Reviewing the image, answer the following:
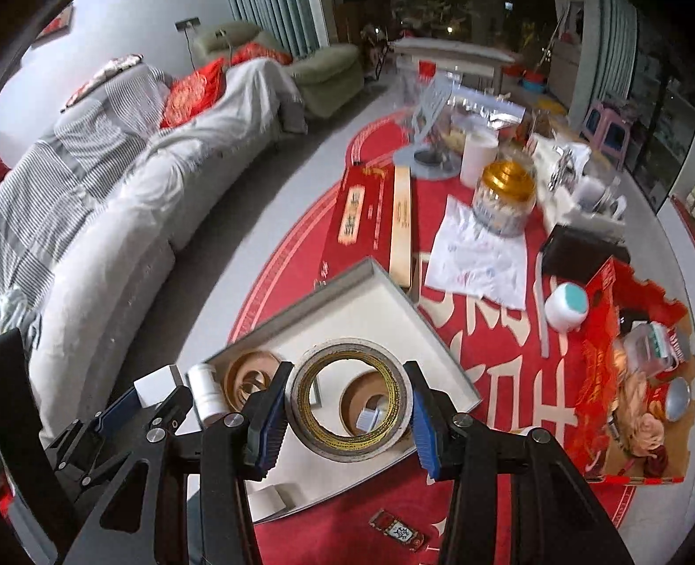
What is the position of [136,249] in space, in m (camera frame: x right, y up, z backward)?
(-0.665, 0.114, -0.663)

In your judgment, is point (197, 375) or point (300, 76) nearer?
point (197, 375)

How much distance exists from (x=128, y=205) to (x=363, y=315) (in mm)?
867

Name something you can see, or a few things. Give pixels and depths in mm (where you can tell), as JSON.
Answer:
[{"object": "red long box", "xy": [360, 217], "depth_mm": 417}, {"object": "white-teal jar", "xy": [567, 305], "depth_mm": 261}, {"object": "gold-lidded jar", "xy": [505, 197], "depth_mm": 337}, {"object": "black box", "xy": [580, 252], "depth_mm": 272}, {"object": "round red table", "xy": [479, 349], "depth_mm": 301}, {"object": "cluttered red carton", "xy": [633, 362]}]

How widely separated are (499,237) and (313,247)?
302 millimetres

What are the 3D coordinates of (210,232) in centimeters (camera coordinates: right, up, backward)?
(-63.5, 23.9, -113.8)

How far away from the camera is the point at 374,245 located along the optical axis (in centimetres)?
37.9

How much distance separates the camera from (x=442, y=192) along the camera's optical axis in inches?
18.22

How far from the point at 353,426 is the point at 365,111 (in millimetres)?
2044

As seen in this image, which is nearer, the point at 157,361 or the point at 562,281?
the point at 562,281

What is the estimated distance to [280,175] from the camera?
1.322 m

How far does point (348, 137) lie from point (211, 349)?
54.14 inches

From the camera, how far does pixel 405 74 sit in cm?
53.7

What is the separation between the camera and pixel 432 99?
0.409 metres

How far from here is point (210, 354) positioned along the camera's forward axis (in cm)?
82.0

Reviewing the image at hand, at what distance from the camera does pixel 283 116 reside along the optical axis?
124.4 centimetres

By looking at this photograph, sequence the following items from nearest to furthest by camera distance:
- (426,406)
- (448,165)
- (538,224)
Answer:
(426,406), (538,224), (448,165)

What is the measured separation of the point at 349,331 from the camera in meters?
0.319
